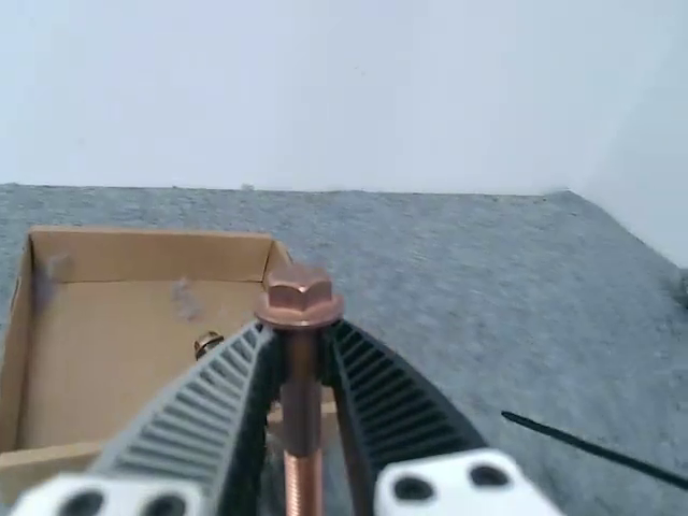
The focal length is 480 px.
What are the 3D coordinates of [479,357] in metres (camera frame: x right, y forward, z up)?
(0.092, 0.331, -0.066)

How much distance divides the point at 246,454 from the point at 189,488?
0.055ft

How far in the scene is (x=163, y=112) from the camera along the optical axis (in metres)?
0.385

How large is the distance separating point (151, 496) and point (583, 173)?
66.1 centimetres

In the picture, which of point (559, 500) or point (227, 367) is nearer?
point (227, 367)

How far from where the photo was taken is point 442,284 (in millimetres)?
392

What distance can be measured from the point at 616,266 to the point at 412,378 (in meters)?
0.459

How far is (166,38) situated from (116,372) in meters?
0.239

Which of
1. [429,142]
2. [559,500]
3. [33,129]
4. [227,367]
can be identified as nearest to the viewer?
[227,367]

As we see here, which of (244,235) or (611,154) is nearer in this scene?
(244,235)

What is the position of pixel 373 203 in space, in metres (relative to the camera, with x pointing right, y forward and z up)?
(0.028, 0.477, 0.057)

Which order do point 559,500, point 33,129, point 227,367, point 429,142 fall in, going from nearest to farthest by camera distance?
1. point 227,367
2. point 559,500
3. point 33,129
4. point 429,142

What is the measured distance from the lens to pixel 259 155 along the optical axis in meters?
0.439

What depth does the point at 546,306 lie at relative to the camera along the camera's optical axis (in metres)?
0.397

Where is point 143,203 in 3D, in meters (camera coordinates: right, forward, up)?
(-0.164, 0.395, 0.047)

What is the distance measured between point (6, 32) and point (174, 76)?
108mm

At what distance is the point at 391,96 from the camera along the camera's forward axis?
450 millimetres

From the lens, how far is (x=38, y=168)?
37.6 cm

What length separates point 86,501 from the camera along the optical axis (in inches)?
2.71

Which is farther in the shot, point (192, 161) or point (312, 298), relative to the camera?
point (192, 161)

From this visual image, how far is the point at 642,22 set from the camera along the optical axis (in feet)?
1.649

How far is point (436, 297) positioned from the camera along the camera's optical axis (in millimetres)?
377
